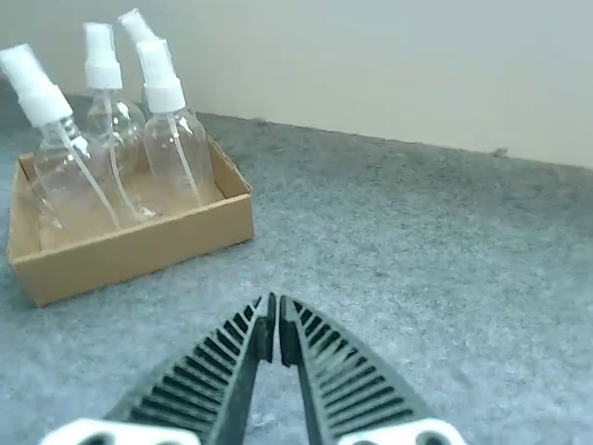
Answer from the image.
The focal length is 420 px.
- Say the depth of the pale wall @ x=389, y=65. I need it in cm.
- Depth: 41.4cm.
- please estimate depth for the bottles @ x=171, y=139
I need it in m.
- The camera is 0.277m from the bottles @ x=171, y=139.
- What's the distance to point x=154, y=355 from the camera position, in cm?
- Roughly 24.1cm.
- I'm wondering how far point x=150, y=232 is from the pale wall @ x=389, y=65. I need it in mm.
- I'd say 282mm.
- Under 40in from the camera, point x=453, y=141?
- yes
